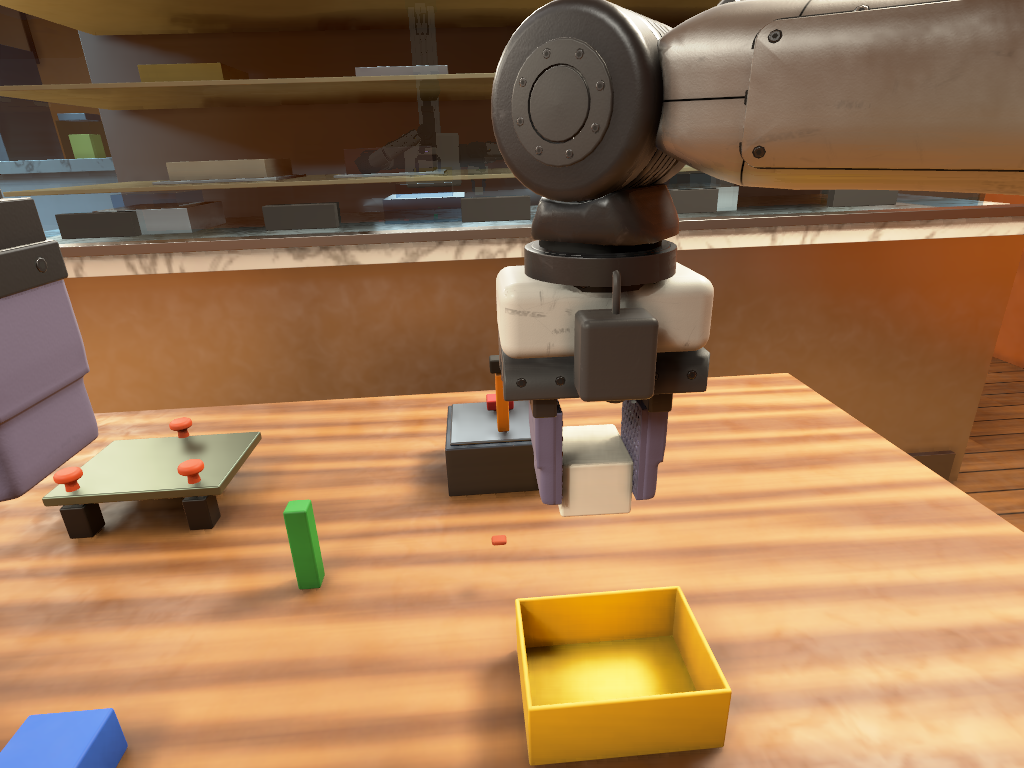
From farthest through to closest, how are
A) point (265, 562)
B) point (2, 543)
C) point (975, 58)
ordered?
point (2, 543), point (265, 562), point (975, 58)

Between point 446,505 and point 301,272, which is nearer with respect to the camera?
point 446,505

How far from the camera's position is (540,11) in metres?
0.215

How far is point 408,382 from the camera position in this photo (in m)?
1.667

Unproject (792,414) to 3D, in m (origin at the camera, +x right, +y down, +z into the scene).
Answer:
(0.362, 0.039, 0.752)

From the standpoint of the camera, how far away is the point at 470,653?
40.9 centimetres

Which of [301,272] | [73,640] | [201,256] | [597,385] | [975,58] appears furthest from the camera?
[301,272]

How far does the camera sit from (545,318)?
9.96 inches

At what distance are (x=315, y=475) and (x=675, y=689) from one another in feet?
1.421

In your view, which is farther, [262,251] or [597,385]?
[262,251]

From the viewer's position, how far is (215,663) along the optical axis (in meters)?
0.408

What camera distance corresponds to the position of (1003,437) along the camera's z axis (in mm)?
2213

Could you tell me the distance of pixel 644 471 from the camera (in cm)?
29.4

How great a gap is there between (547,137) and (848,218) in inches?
60.73

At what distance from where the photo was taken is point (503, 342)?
10.23 inches

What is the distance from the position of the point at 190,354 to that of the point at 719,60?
1.686m

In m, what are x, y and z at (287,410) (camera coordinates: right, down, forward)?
(-0.315, 0.037, 0.817)

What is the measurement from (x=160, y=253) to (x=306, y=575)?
123.6cm

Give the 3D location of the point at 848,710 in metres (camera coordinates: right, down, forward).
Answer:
(0.207, 0.201, 0.359)

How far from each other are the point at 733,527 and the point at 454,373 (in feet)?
3.946

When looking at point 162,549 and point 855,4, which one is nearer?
point 855,4

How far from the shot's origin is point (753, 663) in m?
0.393

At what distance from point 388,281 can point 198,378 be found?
0.601 m
